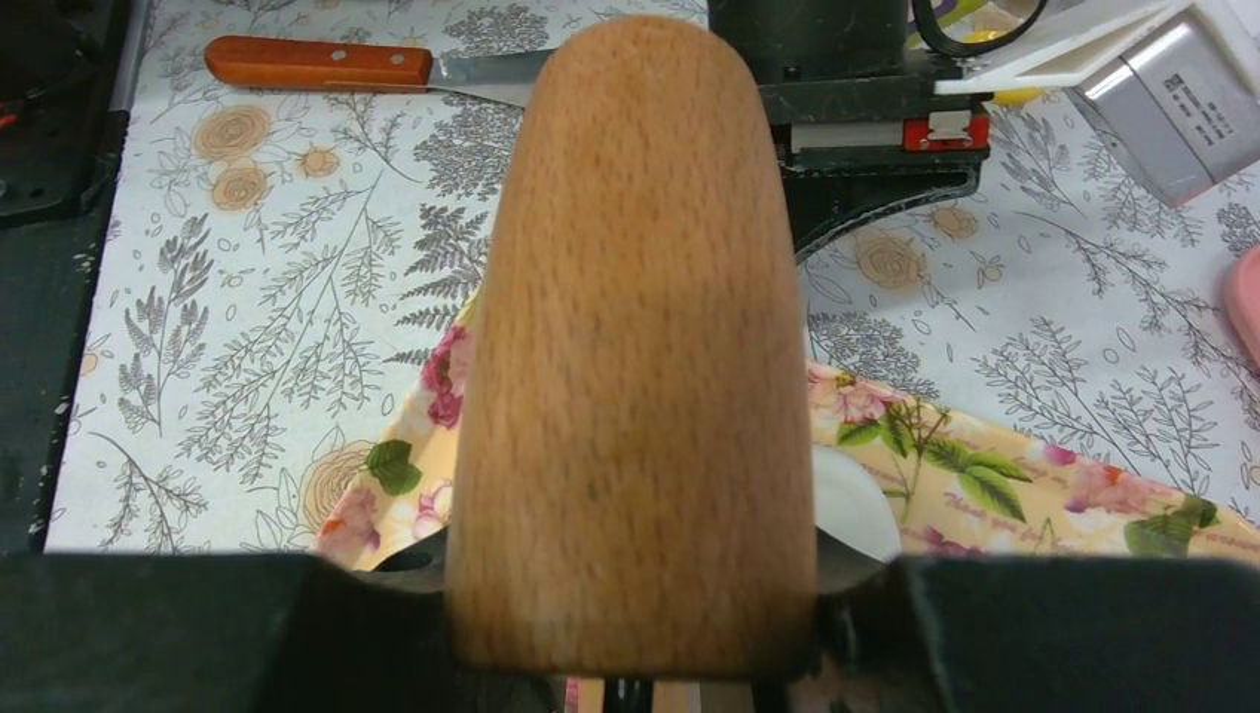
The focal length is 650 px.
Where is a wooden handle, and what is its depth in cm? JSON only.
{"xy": [299, 66], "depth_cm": 32.7}
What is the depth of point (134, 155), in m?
0.325
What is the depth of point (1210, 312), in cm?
26.3
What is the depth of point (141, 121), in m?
0.336
